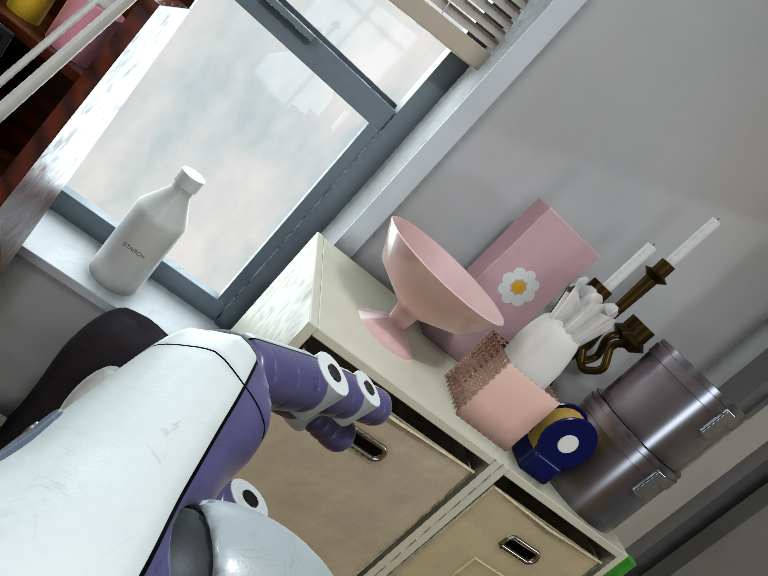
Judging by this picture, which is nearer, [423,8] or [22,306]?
[423,8]

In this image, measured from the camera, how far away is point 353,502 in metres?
0.845

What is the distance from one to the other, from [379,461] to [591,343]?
437 mm

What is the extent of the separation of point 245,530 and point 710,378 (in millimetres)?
1330

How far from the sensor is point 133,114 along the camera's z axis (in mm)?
2371

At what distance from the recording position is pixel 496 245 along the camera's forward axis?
3.315 feet

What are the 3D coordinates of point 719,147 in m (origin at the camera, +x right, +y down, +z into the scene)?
(0.596, -0.250, 1.052)

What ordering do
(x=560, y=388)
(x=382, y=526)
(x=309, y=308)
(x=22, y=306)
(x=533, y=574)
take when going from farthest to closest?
(x=560, y=388) → (x=22, y=306) → (x=533, y=574) → (x=382, y=526) → (x=309, y=308)

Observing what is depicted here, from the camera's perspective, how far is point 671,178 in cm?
106.9

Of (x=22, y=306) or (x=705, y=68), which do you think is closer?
(x=705, y=68)

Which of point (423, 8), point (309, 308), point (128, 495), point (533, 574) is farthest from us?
point (423, 8)

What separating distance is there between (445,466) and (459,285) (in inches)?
11.14

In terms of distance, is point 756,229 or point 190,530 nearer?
point 190,530

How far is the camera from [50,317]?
1088 mm

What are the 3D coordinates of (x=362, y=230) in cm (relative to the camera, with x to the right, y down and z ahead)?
(-3.8, -10.3, 105.7)

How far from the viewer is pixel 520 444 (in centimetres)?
88.5

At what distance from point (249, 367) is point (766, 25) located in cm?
116.1

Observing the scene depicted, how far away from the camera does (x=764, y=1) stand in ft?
3.147

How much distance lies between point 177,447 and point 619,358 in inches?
48.78

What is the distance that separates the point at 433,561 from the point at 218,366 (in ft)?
2.908

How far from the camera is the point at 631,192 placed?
1074mm

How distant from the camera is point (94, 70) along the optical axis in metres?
0.729

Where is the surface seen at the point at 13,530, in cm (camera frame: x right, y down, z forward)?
(-4.4, 2.9, 7.0)
